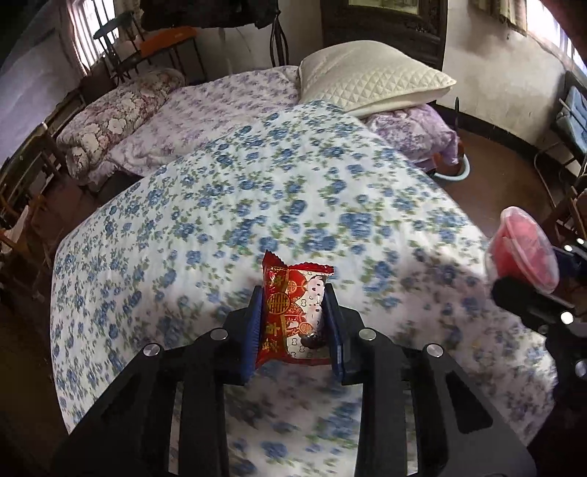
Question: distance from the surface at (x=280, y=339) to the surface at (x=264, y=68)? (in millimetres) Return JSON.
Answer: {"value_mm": 1509}

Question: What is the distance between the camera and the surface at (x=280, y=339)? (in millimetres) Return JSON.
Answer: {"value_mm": 92}

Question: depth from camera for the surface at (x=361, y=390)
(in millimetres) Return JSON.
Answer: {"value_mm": 108}

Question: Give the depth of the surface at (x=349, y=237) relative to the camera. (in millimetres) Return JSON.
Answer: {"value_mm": 167}

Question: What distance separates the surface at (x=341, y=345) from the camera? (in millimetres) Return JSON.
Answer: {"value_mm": 72}

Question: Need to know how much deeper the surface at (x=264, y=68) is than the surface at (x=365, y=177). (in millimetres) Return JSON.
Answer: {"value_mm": 929}

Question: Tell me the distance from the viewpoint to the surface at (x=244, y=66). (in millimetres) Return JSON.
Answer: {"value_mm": 1115}

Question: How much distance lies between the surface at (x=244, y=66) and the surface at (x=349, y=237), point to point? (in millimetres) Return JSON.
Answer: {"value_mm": 1474}

